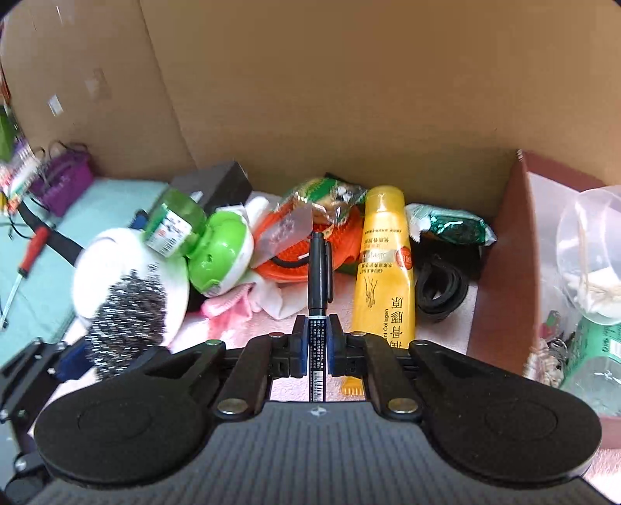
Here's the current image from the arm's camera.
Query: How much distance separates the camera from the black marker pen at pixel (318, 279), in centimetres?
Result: 12.7 cm.
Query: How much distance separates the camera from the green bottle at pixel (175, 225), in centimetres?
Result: 19.7 cm.
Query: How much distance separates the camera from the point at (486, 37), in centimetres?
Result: 13.0 cm.
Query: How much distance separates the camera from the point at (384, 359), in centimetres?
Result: 7.6 cm.
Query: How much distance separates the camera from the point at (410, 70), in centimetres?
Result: 17.8 cm.
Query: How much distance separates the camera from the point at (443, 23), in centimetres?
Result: 13.7 cm.
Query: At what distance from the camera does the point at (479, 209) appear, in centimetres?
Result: 24.2 cm.
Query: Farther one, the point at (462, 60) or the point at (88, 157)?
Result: The point at (88, 157).
